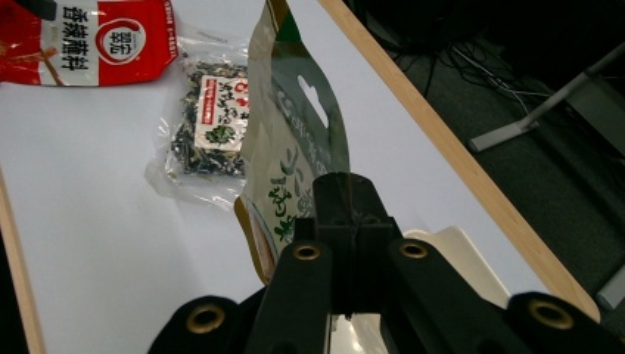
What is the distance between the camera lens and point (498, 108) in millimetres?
1704

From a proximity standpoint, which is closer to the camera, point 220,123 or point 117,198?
point 117,198

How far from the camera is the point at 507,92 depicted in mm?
1790

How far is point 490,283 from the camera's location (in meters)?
0.289

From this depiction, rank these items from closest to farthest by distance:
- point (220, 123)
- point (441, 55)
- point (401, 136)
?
point (220, 123) < point (401, 136) < point (441, 55)

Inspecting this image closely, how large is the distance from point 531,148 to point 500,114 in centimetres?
23.2

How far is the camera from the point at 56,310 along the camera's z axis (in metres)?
0.278

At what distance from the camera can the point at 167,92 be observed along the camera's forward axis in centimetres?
41.5

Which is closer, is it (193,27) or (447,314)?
(447,314)

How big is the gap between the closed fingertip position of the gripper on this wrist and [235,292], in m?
0.248

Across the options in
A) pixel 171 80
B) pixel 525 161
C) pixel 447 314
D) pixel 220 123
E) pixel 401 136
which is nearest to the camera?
pixel 447 314

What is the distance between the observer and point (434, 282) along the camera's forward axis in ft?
0.201

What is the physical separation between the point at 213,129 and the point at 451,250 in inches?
11.65

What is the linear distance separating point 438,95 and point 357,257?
5.689 ft

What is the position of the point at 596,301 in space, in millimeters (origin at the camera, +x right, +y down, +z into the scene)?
(1137, 493, 1269)

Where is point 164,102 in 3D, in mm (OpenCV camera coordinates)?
(-188, -97, 407)

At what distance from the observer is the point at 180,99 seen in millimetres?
401

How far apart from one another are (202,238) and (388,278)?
0.300 metres

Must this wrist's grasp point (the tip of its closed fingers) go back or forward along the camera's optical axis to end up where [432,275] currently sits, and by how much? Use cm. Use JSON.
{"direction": "back", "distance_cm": 4.9}

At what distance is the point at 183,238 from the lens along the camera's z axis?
33.3 cm

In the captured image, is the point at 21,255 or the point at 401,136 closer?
the point at 21,255

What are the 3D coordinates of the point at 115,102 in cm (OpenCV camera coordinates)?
(-24.0, -9.3, 38.9)

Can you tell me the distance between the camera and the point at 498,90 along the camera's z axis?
178.2cm

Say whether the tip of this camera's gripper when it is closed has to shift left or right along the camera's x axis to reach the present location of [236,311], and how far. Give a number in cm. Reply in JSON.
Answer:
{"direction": "left", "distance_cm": 2.2}

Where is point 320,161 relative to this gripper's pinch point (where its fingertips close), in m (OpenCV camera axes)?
(-0.006, -0.014, 0.000)

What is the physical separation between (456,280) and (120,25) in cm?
53.5

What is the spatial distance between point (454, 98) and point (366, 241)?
178.5 cm
